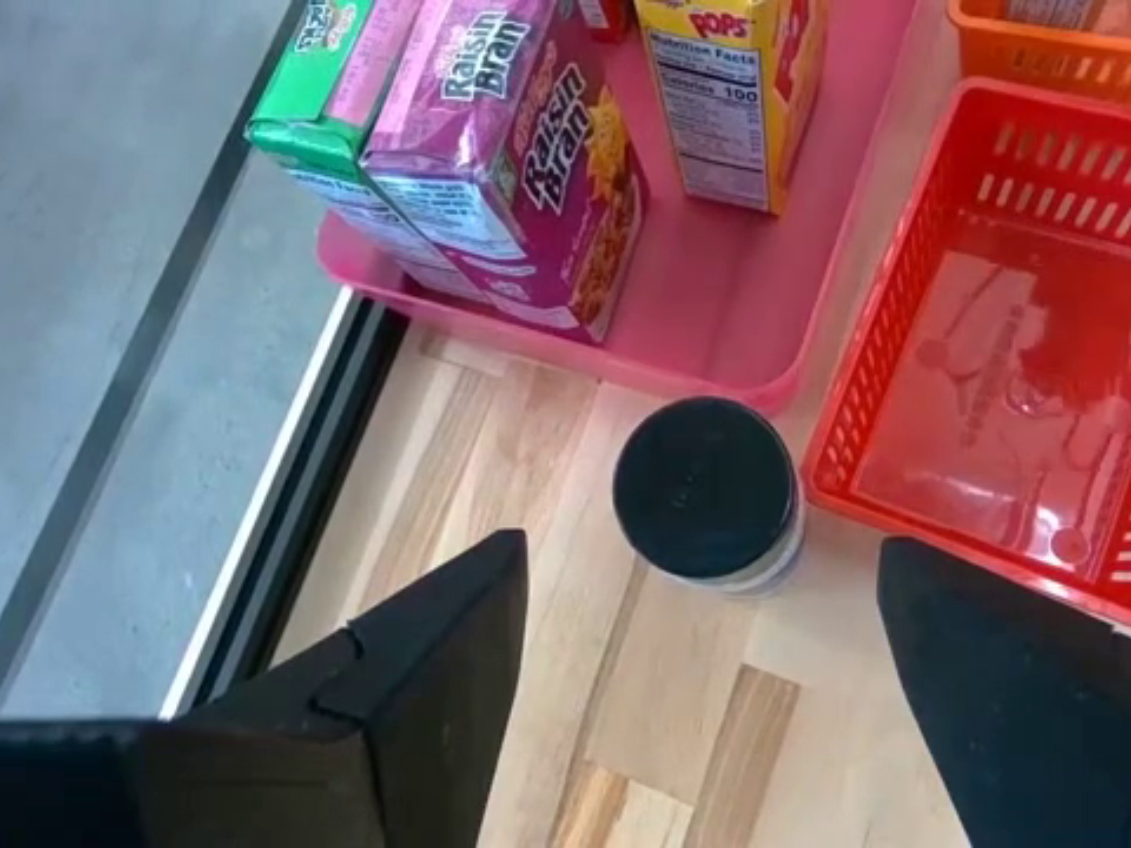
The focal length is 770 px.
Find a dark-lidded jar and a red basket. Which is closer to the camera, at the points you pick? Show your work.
Dark-lidded jar: at (705, 493), depth ≈ 18.2 cm
Red basket: at (1101, 403), depth ≈ 26.8 cm
Compare the depths: 18.2 < 26.8
Closer to the camera: dark-lidded jar
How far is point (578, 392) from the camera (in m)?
0.316
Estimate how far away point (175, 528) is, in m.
1.294
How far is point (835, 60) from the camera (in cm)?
32.8
